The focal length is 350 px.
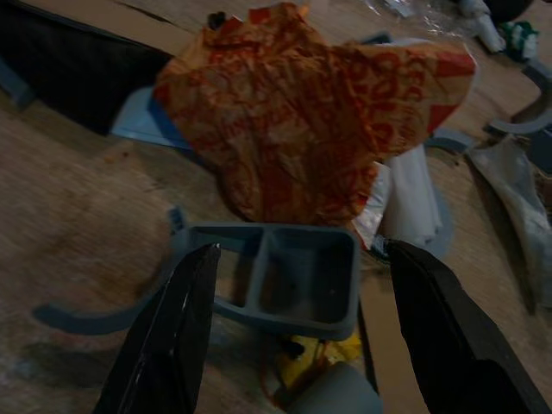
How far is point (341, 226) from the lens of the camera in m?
0.166

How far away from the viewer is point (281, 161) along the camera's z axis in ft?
0.583

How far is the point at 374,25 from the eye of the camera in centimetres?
30.5

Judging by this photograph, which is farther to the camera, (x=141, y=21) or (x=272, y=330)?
(x=141, y=21)

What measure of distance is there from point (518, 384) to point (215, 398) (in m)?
0.130

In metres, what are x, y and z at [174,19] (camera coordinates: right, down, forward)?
(-0.076, -0.140, 0.267)

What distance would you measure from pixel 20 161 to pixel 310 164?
155mm

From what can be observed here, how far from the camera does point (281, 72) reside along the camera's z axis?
164 millimetres

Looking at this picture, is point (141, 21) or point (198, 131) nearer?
point (198, 131)

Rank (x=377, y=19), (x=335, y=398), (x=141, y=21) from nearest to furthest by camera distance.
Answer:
(x=335, y=398) < (x=141, y=21) < (x=377, y=19)

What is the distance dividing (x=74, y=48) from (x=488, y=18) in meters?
0.350

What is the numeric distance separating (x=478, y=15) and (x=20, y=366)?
425 mm

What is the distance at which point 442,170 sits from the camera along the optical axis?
9.74 inches

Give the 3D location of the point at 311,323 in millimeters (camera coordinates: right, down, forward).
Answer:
(15, 48, 144)

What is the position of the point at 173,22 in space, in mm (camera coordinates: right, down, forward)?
(-76, -137, 265)

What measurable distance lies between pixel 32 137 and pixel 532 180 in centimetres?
29.9

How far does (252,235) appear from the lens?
0.593 feet

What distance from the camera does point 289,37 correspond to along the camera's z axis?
7.81 inches

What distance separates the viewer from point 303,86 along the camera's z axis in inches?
6.32

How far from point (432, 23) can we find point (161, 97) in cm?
26.7

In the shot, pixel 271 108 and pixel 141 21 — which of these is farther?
pixel 141 21

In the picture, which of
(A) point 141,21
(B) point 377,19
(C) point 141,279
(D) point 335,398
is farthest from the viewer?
(B) point 377,19

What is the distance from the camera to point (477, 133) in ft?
0.882
